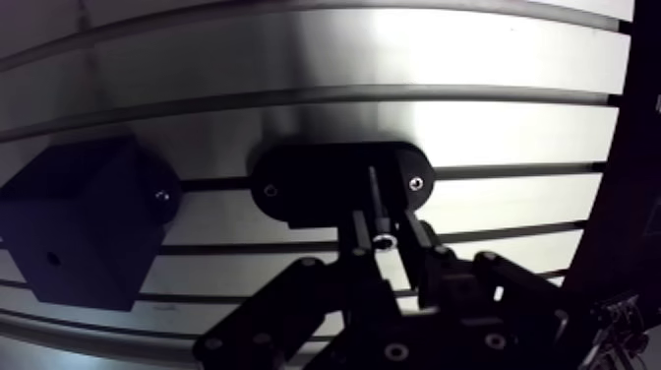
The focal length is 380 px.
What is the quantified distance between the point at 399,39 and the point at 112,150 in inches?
6.50

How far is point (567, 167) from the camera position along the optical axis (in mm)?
219

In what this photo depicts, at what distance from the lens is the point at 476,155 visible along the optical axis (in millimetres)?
209

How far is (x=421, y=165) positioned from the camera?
20.4 cm

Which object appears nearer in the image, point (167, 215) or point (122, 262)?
point (122, 262)

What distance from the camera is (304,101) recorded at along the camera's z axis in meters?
0.198

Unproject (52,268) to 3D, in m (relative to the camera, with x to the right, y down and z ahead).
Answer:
(-0.145, 0.044, 0.167)

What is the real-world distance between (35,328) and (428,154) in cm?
43.0

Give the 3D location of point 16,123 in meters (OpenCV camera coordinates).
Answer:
(-0.206, -0.045, 0.196)

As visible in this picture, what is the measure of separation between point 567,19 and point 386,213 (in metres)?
0.160

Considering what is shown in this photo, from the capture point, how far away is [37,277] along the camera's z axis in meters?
0.172

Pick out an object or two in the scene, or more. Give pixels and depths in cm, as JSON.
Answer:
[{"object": "oval black stand", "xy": [304, 187], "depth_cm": 20.5}, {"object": "bolt", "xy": [376, 202], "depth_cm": 18.5}, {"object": "table", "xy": [413, 60], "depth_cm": 18.2}]

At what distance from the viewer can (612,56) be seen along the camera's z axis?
0.565 feet

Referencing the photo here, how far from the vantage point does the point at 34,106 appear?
0.626 ft

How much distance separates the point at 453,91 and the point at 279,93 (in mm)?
97

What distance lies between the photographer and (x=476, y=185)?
220 millimetres

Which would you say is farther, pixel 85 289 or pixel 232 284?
pixel 232 284

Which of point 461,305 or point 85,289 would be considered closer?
point 461,305
